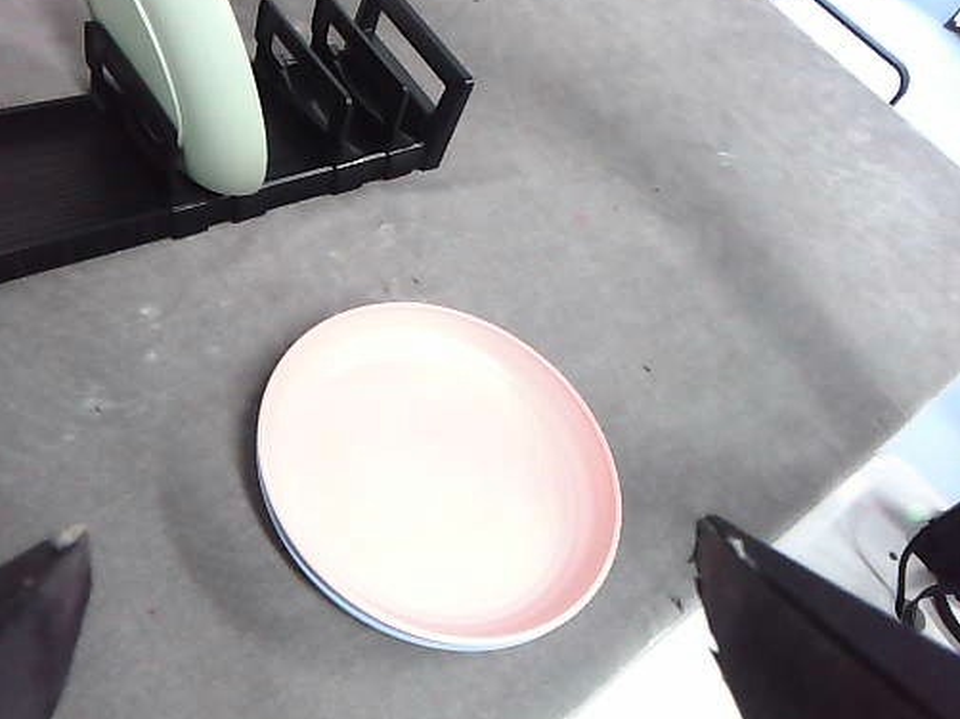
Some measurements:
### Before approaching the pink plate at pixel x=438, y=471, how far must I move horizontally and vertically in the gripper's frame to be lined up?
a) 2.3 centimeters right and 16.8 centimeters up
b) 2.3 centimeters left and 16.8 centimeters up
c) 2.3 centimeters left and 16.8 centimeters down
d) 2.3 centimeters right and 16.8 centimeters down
d

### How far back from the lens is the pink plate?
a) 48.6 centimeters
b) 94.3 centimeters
a

